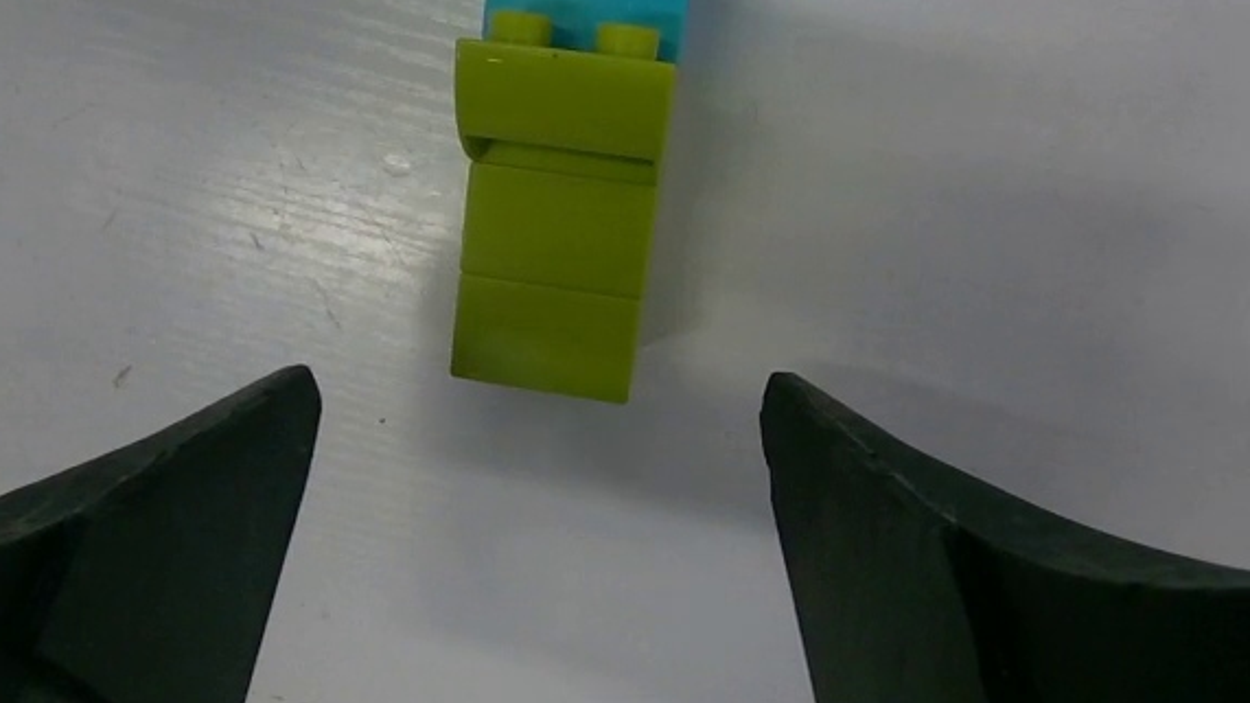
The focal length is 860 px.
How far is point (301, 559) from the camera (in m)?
0.199
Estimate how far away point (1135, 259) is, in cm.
15.9
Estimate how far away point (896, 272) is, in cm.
16.6
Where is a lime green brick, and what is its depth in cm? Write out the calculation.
Location: (528, 336)
Opposite edges: (456, 325), (634, 352)
Span in the image = √((634 − 456)² + (352 − 325)²) = 180 px
Physical span ≈ 3.1 cm
Depth = focal length × physical span / span in the image = 860 × 3.1 / 180 = 14.8 cm
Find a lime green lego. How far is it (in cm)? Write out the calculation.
Location: (561, 128)
Opposite edges: (469, 194), (654, 216)
Span in the image = √((654 − 469)² + (216 − 194)²) = 186 px
Physical span ≈ 3.0 cm
Depth = focal length × physical span / span in the image = 860 × 3.0 / 186 = 13.9 cm
